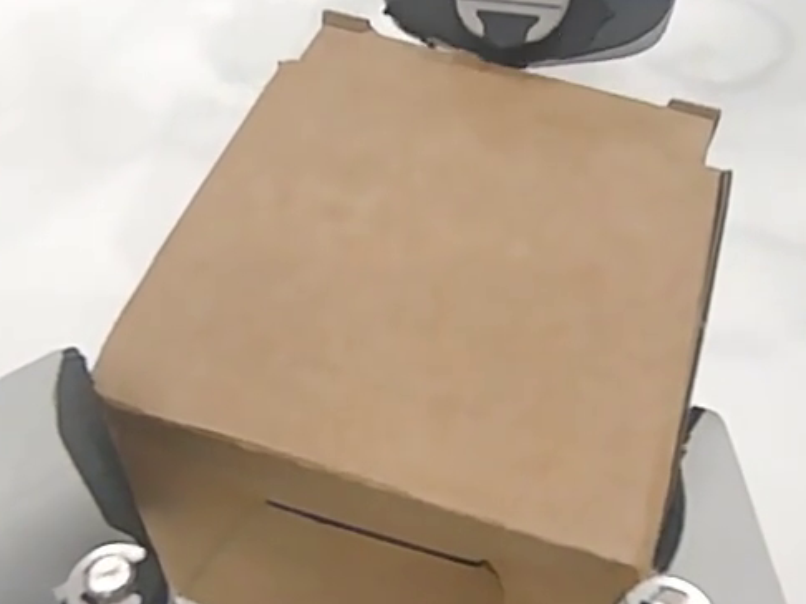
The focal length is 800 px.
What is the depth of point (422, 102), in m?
0.144
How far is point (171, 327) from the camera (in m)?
0.112
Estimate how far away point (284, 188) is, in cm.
12.9
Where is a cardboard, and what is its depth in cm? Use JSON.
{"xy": [397, 377], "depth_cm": 10.9}
